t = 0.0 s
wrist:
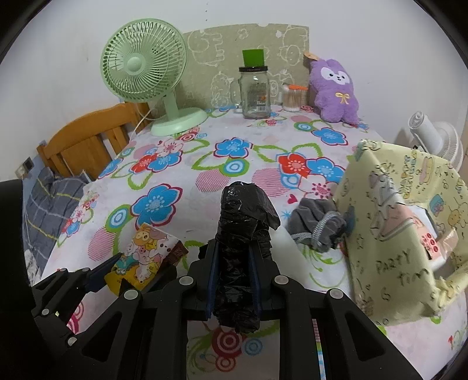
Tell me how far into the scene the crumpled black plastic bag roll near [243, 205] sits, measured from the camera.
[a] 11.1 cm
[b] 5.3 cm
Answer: [a] 11.1 cm
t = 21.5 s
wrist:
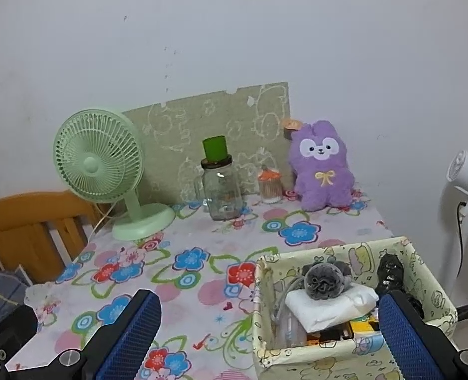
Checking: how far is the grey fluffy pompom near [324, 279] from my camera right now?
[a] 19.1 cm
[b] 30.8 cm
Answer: [b] 30.8 cm
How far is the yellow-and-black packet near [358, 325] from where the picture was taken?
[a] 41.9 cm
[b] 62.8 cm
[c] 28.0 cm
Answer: [c] 28.0 cm
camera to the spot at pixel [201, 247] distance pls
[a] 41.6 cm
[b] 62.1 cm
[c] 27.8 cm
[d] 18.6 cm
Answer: [b] 62.1 cm
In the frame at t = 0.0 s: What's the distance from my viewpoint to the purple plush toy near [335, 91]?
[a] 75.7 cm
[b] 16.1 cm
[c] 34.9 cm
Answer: [c] 34.9 cm
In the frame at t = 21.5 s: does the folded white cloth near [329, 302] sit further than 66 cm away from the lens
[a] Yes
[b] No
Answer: [b] No
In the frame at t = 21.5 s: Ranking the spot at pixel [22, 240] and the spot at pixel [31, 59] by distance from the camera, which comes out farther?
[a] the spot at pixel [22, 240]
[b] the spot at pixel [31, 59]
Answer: [a] the spot at pixel [22, 240]
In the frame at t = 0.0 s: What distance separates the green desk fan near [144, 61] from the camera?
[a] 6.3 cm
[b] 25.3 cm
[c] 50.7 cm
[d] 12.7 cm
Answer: [b] 25.3 cm
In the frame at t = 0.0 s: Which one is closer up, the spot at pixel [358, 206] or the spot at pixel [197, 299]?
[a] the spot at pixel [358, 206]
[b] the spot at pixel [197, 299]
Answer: [b] the spot at pixel [197, 299]
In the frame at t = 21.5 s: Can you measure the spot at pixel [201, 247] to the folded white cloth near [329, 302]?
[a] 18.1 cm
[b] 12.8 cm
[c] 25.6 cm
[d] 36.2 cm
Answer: [d] 36.2 cm
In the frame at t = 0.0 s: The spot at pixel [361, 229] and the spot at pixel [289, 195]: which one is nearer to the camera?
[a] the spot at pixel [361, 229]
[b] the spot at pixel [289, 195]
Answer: [a] the spot at pixel [361, 229]
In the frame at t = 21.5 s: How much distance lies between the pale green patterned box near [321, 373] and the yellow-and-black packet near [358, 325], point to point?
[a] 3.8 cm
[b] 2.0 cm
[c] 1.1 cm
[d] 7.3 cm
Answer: [d] 7.3 cm
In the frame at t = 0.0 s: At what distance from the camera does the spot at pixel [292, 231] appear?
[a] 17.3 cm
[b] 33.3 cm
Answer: [a] 17.3 cm
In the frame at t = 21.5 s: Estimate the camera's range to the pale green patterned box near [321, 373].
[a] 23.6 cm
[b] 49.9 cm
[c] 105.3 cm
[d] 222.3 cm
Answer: [a] 23.6 cm
